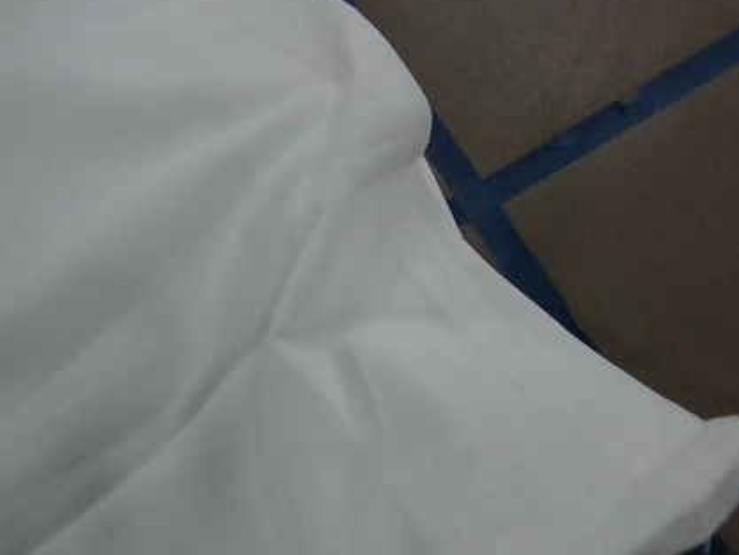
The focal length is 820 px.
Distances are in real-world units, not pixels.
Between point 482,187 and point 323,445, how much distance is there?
0.289 feet

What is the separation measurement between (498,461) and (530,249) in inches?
2.58

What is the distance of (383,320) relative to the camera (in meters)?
0.22

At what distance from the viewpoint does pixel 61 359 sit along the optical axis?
256mm

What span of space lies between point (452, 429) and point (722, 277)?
0.08 meters

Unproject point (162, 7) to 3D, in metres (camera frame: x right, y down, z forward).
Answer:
(-0.078, -0.101, 0.302)

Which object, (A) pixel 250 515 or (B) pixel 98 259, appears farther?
(B) pixel 98 259

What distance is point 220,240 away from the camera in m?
0.25

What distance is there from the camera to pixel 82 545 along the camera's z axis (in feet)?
0.77

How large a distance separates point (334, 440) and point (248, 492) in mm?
31

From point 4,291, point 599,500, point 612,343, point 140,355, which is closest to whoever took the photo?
point 599,500

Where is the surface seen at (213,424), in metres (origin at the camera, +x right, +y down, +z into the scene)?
(-0.044, 0.041, 0.234)

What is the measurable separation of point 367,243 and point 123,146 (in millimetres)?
104

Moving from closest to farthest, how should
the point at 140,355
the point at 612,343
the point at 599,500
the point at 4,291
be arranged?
1. the point at 599,500
2. the point at 612,343
3. the point at 140,355
4. the point at 4,291

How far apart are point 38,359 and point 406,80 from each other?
14.4 centimetres

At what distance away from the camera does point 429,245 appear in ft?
0.76

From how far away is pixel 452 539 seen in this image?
18.5 cm

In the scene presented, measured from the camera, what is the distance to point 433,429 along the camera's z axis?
201 mm

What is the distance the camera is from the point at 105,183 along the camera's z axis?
10.89 inches

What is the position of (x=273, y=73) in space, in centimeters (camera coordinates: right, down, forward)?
(-3.2, -6.8, 27.2)

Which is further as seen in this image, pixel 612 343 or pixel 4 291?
pixel 4 291

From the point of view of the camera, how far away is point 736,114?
229 millimetres

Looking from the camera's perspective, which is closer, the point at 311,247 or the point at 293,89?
the point at 311,247
